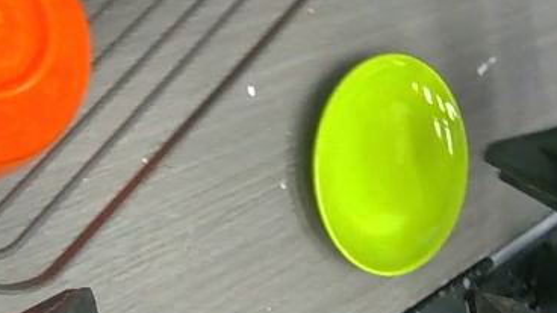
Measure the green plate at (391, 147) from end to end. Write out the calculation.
True size ≈ 15.1 cm
Endpoints: (391, 55), (391, 275)
Apparent size = 275 - 55 = 220 px
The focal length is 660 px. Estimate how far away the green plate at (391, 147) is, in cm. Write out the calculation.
Distance from the camera = focal length · true size / apparent size = 660 · 15.1 / 220 = 45.3 cm
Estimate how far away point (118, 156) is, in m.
0.34
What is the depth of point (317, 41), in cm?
42.1
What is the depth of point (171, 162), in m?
0.36
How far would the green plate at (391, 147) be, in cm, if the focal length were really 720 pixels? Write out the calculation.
Distance from the camera = focal length · true size / apparent size = 720 · 15.1 / 220 = 49.4 cm
